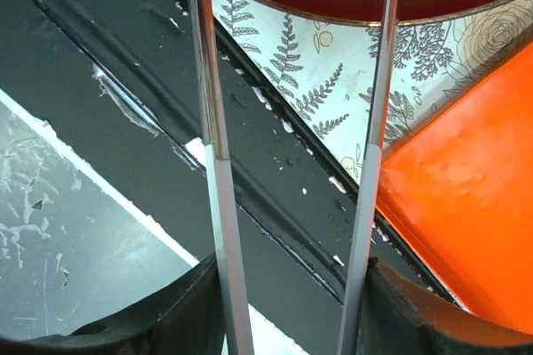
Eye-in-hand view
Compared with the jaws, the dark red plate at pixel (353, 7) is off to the right.
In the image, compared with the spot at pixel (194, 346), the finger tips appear higher.
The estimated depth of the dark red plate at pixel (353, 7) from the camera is 18.2 cm.
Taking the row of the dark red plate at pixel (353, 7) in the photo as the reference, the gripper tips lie below it.
